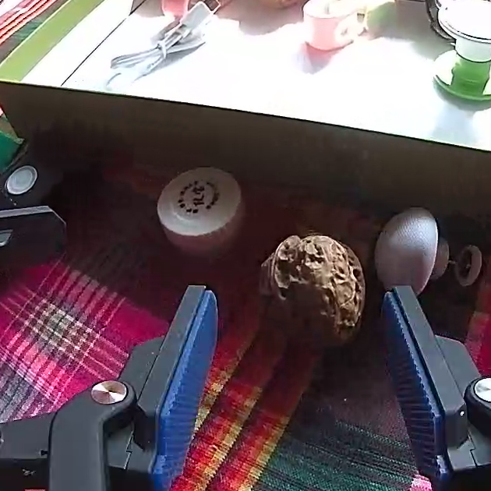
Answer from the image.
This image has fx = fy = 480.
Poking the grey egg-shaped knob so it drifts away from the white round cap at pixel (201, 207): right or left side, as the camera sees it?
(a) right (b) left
b
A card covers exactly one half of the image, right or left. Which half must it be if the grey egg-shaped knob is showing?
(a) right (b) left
b
